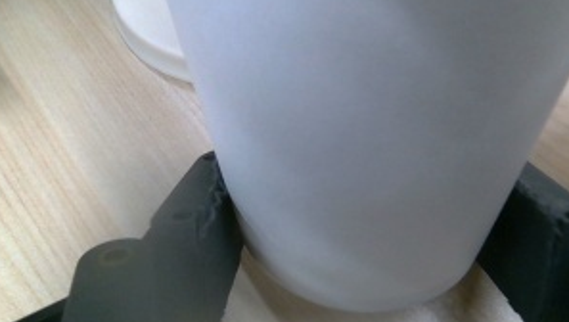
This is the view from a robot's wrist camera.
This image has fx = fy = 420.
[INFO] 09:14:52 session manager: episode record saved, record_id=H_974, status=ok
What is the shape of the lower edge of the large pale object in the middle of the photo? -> Rounded, like a curve
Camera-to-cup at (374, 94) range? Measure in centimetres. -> 4.5
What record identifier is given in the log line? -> The record identifier given in the log line is H_974.
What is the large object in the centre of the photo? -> A pale white cup
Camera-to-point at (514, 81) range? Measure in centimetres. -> 4.4
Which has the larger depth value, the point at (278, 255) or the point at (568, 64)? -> point at (278, 255)
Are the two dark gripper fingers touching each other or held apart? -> The two dark gripper fingers are held apart.
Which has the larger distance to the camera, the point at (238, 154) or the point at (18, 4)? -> point at (18, 4)
